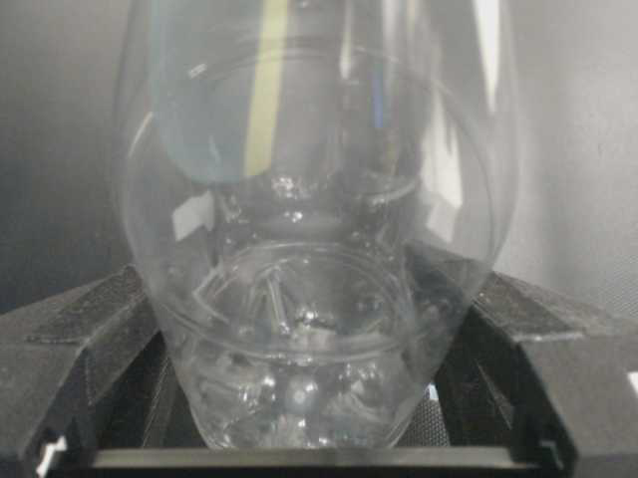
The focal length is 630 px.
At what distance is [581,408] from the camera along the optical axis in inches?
2.82

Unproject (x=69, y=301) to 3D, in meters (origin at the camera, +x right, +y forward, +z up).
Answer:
(-0.037, 0.097, -0.010)

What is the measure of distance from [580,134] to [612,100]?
17 millimetres

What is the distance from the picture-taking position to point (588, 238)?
0.638ft

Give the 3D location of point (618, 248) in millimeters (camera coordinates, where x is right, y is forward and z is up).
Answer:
(95, 193, -4)

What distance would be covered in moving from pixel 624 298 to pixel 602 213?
0.094 ft

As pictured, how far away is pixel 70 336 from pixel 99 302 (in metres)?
0.013

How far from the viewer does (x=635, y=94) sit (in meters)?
0.209

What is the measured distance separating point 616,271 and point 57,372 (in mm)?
167

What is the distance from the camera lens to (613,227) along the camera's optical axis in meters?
0.197

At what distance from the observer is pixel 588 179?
0.660ft

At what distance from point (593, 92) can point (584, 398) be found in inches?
6.43

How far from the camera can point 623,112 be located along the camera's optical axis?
208 millimetres

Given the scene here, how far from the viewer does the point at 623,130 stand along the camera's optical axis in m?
0.207

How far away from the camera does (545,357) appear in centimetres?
7.9

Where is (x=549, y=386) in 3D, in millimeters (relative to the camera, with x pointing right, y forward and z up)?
(29, 75, -18)

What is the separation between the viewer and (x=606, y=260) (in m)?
0.192

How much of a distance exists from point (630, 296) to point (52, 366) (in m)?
0.165
